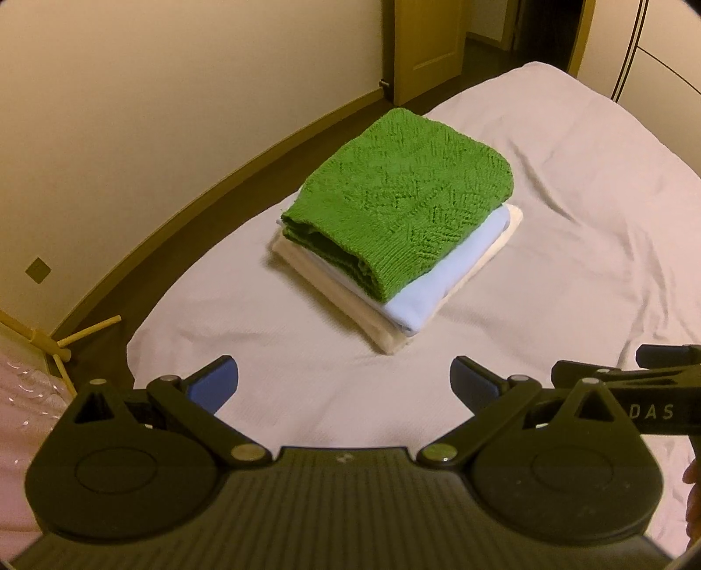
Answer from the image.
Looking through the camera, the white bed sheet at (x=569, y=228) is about 44 cm away.
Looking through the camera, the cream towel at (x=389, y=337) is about 38 cm away.
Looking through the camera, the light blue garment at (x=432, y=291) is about 35 cm away.
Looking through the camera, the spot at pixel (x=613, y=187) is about 47 cm away.
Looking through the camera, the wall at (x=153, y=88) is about 81 cm away.
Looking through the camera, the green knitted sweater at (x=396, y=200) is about 35 cm away.
